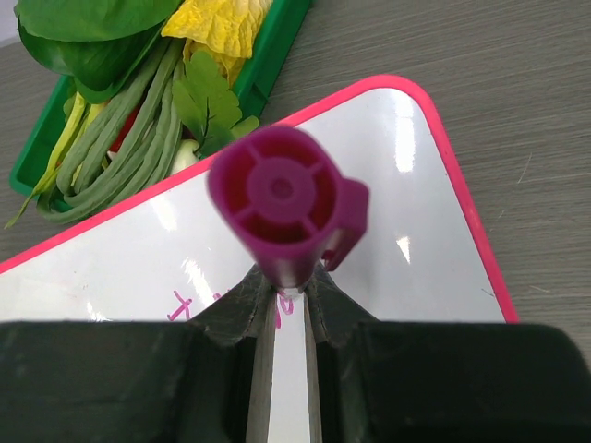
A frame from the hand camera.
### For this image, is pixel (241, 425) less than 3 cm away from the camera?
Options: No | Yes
No

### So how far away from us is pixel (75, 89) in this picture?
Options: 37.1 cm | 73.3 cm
37.1 cm

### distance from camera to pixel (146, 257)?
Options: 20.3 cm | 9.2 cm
20.3 cm

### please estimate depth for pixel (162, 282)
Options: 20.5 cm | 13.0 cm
20.5 cm

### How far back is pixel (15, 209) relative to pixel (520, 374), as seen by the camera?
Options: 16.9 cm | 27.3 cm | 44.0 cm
44.0 cm

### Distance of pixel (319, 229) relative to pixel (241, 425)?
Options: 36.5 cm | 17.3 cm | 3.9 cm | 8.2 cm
3.9 cm

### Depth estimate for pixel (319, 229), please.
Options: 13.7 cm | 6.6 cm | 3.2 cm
6.6 cm

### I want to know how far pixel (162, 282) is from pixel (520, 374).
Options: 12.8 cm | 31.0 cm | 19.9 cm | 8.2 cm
19.9 cm

